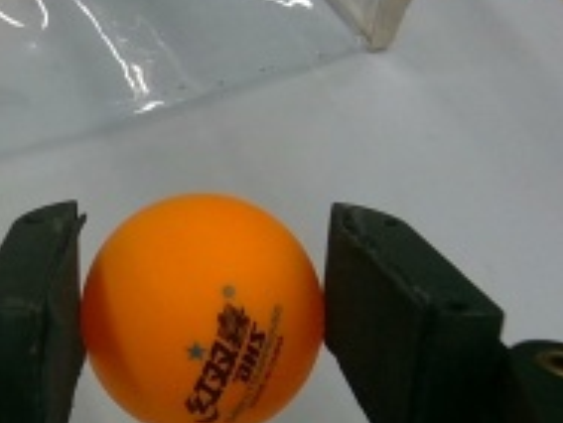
Quick check: how far is pixel column 230, row 254 from the orange ping-pong ball located at column 201, row 314?
Answer:
0.008 m
Is distance camera to pixel column 227, row 302 smaller than 0.04 m?
Options: Yes | No
Answer:
No
Camera-to-orange ping-pong ball located at column 201, row 314 range?
Options: 0.075 m | 0.138 m | 0.255 m
Answer:
0.075 m
Depth reading at pixel column 25, row 311?
Options: 0.218 m | 0.119 m | 0.065 m
Answer:
0.065 m
What's the camera depth reading for pixel column 528, row 320?
Options: 0.433 m | 0.225 m | 0.833 m
Answer:
0.225 m
What is the depth value of pixel column 355, row 28?
Options: 0.269 m | 0.575 m
Answer:
0.269 m
How far off is pixel column 463, row 308 from whoever took this picture?
Options: 0.136 m | 0.075 m | 0.448 m | 0.247 m
Answer:
0.075 m
distance camera pixel column 230, row 254
Options: 0.079 m | 0.140 m
Answer:
0.079 m
